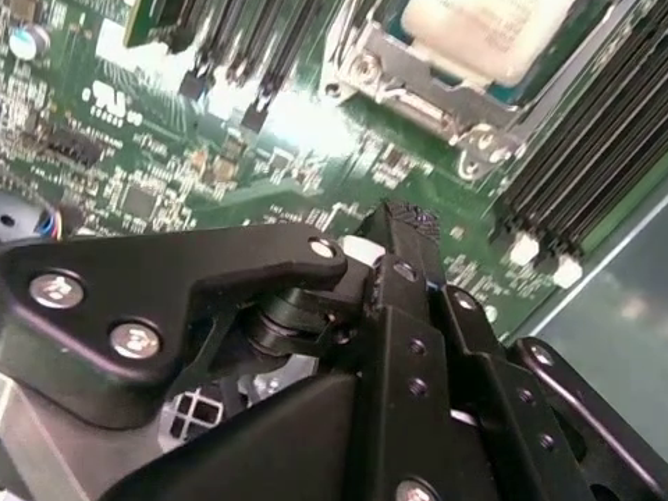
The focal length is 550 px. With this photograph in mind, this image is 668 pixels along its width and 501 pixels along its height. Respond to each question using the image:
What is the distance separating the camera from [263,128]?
0.194 meters

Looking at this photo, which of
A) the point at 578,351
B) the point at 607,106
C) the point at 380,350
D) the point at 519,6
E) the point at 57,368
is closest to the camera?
the point at 57,368

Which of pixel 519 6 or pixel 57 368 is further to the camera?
pixel 519 6

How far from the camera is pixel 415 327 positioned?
9.7cm

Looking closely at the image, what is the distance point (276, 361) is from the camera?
0.358ft

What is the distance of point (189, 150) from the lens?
0.200 m

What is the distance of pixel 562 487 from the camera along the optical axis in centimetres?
7.4

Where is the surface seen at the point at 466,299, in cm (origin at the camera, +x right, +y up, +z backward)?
(3.2, -1.2, -13.2)

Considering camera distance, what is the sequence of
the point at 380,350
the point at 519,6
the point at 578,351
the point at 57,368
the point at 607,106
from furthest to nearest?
the point at 578,351 > the point at 607,106 > the point at 519,6 > the point at 380,350 > the point at 57,368

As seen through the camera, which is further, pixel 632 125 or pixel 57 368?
pixel 632 125

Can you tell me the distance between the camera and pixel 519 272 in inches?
8.67

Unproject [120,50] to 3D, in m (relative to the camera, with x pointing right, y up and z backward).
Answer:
(-0.069, 0.064, -0.182)

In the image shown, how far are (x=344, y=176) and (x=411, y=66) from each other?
0.047m

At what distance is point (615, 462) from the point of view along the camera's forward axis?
0.314 ft

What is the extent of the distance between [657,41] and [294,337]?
0.148 m

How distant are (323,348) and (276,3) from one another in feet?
0.364

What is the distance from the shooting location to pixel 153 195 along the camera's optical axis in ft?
0.693

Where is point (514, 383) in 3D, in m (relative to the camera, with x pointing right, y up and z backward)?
(0.032, -0.023, -0.095)

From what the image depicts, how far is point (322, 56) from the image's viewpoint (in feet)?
0.586

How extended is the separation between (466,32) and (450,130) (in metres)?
0.032

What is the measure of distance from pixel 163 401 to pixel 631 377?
6.18 inches
